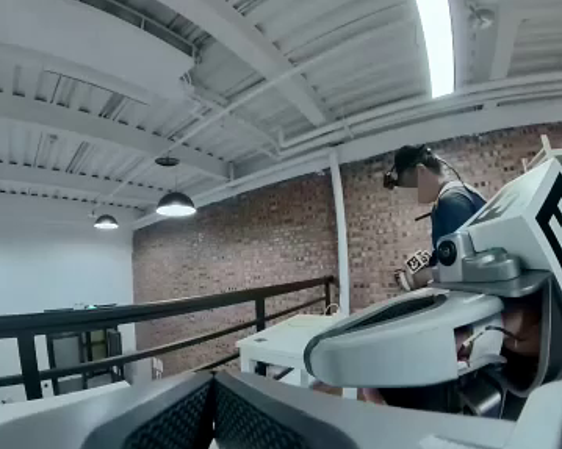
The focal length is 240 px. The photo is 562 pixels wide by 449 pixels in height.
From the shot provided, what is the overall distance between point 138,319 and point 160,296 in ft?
14.94

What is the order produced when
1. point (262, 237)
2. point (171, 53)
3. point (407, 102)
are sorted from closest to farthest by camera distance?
point (171, 53) → point (407, 102) → point (262, 237)

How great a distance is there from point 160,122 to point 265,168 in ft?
5.44

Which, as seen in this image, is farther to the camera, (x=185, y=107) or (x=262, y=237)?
(x=262, y=237)

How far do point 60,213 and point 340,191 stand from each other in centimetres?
556.8

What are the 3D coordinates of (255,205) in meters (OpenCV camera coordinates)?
(-0.388, -0.302, 3.782)

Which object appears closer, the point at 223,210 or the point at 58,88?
the point at 58,88

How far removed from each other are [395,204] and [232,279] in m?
2.62

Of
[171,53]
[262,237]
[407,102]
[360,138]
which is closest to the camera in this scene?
[171,53]

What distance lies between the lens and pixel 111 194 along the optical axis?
3.66 metres

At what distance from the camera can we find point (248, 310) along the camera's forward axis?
359.5 cm

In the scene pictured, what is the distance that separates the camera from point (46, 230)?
136.89 inches

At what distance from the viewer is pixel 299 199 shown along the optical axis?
11.298ft

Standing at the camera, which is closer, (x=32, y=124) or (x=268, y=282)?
(x=32, y=124)

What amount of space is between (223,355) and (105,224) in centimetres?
345.1

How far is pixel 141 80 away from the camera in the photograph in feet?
5.11

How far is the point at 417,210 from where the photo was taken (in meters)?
2.72

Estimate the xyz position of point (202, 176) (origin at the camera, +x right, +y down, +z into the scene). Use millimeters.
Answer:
(-1460, -967, 4379)

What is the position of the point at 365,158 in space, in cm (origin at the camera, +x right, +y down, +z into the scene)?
(108.1, -83.4, 307.7)

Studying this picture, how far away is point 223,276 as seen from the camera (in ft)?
12.86

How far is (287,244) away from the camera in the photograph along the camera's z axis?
3431 millimetres

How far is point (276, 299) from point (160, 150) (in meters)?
2.67

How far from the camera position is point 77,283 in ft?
12.82
